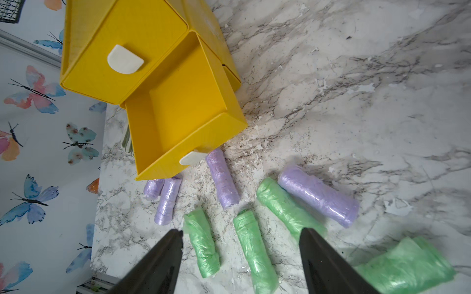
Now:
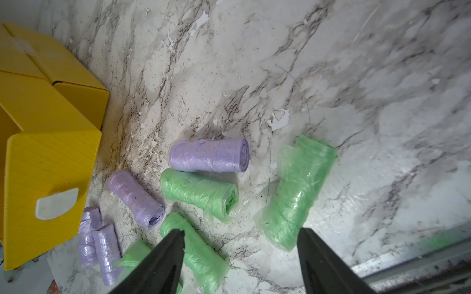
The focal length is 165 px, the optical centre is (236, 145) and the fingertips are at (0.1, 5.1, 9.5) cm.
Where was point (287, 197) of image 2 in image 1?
[386, 277]
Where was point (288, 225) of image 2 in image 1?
out of view
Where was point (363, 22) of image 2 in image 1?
out of view
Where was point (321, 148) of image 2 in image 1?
[444, 264]
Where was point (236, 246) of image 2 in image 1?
[292, 272]
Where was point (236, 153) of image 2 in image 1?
[353, 214]
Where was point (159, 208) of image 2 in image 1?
[238, 198]
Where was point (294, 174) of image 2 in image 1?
[406, 266]
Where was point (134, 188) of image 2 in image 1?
[226, 170]
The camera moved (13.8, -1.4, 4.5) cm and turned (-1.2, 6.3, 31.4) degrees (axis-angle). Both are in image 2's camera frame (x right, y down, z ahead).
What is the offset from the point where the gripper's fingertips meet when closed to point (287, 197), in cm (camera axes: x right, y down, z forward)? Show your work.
Same point in image 1: (386, 277)
Lens distortion: small
With the camera's turn undone = (386, 277) rotated by (1.2, -6.3, -31.4) degrees = (394, 177)
Parallax in x = 394 - 287 = 107 px
Pixels from centre = 394 - 236 = 158 px
Depth = (focal length * move right - pixels from centre * move ahead) / parallax = (165 * 13.8 - 158 * 4.5) / 107 = (2277 - 711) / 107 = 1566 / 107 = 14.6 cm
Right of the camera: about 4.6 cm
Down from the camera: about 4.2 cm
From the fingertips = (right, down, depth) - fingertips = (4.6, 4.2, 14.6) - (0.1, 5.1, 9.5) = (4.5, -0.9, 5.1) cm
Is that point where the fingertips would close? no
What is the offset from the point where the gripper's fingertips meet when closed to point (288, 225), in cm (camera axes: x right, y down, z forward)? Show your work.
Same point in image 1: out of view, so can't triangulate
Estimated depth: about 15.5 cm
Right of the camera: about 4.8 cm
Down from the camera: about 6.9 cm
From the fingertips = (right, down, depth) - fingertips = (4.8, 6.9, 15.5) - (0.1, 5.1, 9.5) = (4.7, 1.8, 6.0) cm
Is that point where the fingertips would close? no
